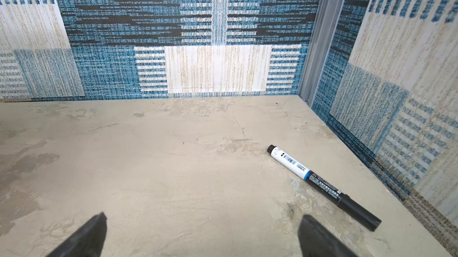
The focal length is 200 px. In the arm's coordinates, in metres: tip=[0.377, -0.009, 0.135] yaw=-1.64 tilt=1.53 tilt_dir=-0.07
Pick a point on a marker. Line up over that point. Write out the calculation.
Marker: pixel (334, 194)
Where the gripper would land: below the image
Gap right in the image: about 0.160 m
Gap up in the image: about 0.112 m
Image right, in the arm's axes = (cos(yaw), sin(yaw)) = (cos(-1.64), sin(-1.64)) = (-0.069, -0.998)
Image up, in the arm's axes = (-sin(yaw), cos(yaw)) = (0.998, -0.069)
Move = gap right * image right + gap up * image up = 0.160 * (-0.069, -0.998) + 0.112 * (0.998, -0.069) = (0.101, -0.167) m
New position = tip + move = (0.377, -0.009) + (0.101, -0.167) = (0.478, -0.176) m
Length of the move = sqrt(0.101^2 + (-0.167)^2) = 0.195 m
Lined up before the move (within 0.02 m)? 0.195 >= 0.02, so no
